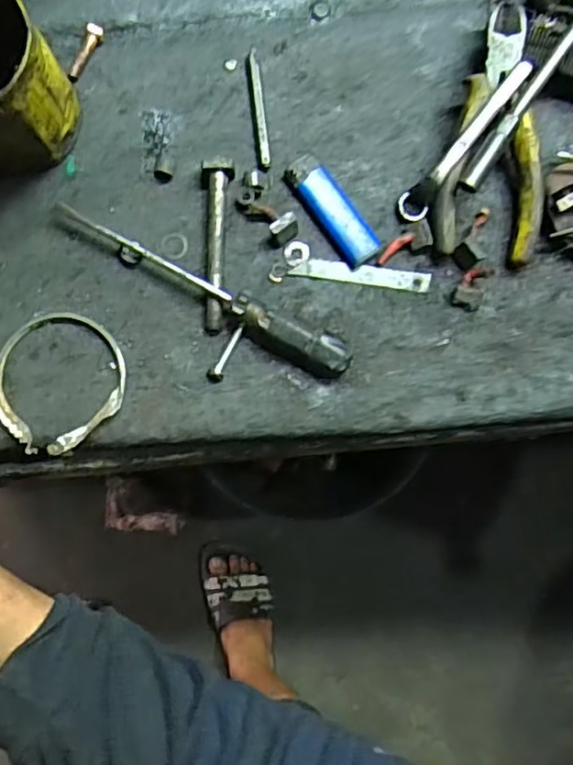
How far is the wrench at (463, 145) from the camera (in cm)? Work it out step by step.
Edge pixels: (532, 65), (399, 217)
Actual size across the line of sight ≈ 12.6 cm
Size in pixels = √((532 − 399)² + (217 − 65)²) = 202 px
Focal length ≈ 660 px
Distance from the camera = focal length × actual size / size in pixels = 660 × 12.6 / 202 = 41.2 cm
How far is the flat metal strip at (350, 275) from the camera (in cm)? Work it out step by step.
Edge pixels: (290, 269), (429, 287)
Actual size across the line of sight ≈ 9.4 cm
Size in pixels = √((429 − 290)² + (287 − 269)²) = 140 px
Distance from the camera = focal length × actual size / size in pixels = 660 × 9.4 / 140 = 44.3 cm
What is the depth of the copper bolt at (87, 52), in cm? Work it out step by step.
Edge pixels: (95, 23), (73, 83)
Actual size across the line of sight ≈ 4.4 cm
Size in pixels = √((95 − 73)² + (83 − 23)²) = 64 px
Distance from the camera = focal length × actual size / size in pixels = 660 × 4.4 / 64 = 45.4 cm
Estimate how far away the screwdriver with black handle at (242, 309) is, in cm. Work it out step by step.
Edge pixels: (57, 218), (350, 365)
Actual size across the line of sight ≈ 21.5 cm
Size in pixels = √((350 − 57)² + (365 − 218)²) = 328 px
Distance from the camera = focal length × actual size / size in pixels = 660 × 21.5 / 328 = 43.3 cm
